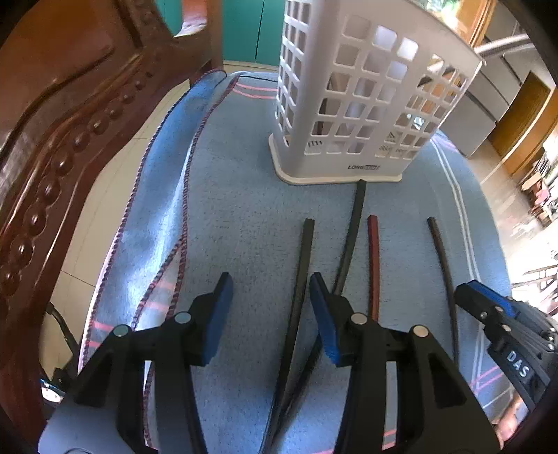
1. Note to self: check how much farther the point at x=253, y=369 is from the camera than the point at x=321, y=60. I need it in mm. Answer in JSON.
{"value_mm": 21}
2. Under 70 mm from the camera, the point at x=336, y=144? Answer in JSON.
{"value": false}
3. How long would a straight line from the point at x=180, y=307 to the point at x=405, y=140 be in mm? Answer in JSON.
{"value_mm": 205}
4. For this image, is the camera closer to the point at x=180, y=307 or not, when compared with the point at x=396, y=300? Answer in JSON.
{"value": true}
